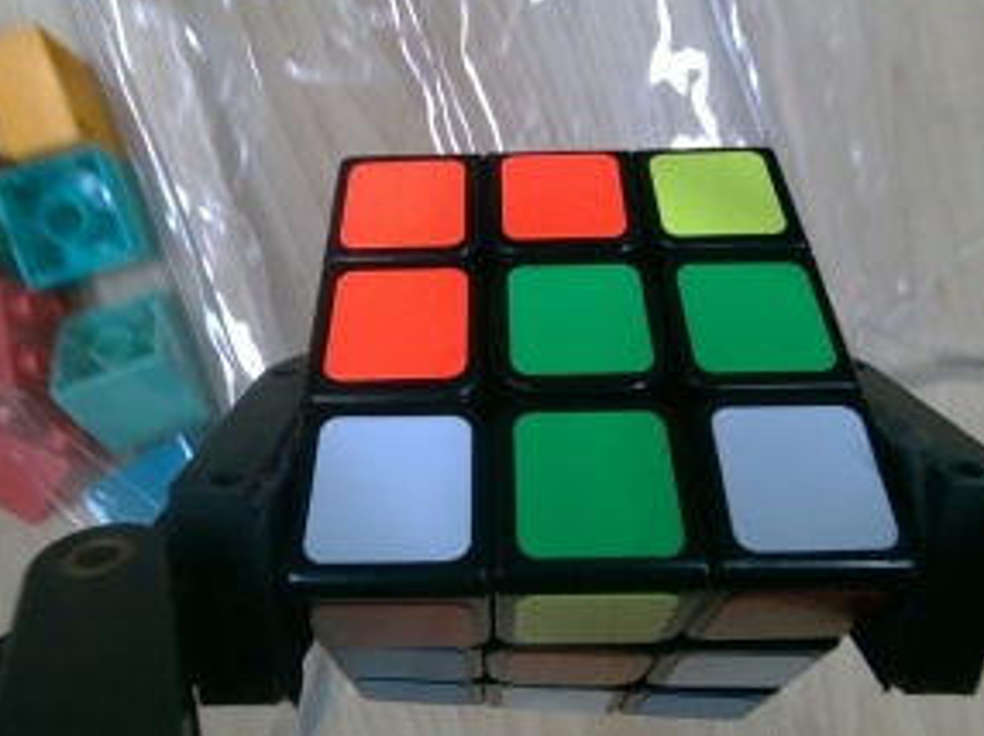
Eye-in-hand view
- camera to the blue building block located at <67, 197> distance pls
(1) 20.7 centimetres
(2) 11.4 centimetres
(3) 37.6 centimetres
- 1
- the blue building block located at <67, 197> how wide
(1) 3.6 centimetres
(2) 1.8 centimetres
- 1
